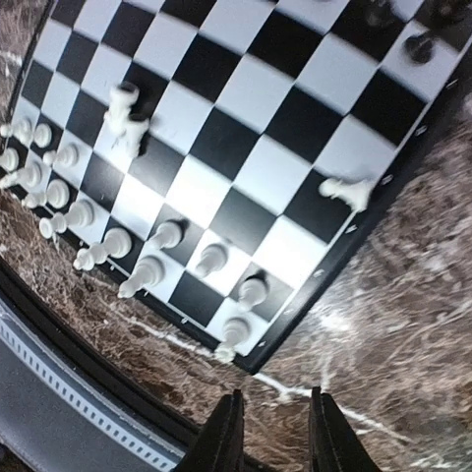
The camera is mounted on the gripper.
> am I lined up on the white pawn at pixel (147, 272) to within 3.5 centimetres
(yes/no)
No.
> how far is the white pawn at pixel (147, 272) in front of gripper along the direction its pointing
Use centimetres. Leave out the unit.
10.9
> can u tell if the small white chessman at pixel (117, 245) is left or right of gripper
left
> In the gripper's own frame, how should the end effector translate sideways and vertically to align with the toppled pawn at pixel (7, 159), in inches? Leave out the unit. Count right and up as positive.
[-8.3, 2.2]
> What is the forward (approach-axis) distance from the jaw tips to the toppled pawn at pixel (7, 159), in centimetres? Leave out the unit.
14.5
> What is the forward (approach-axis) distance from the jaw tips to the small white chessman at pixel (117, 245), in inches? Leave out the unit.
4.5
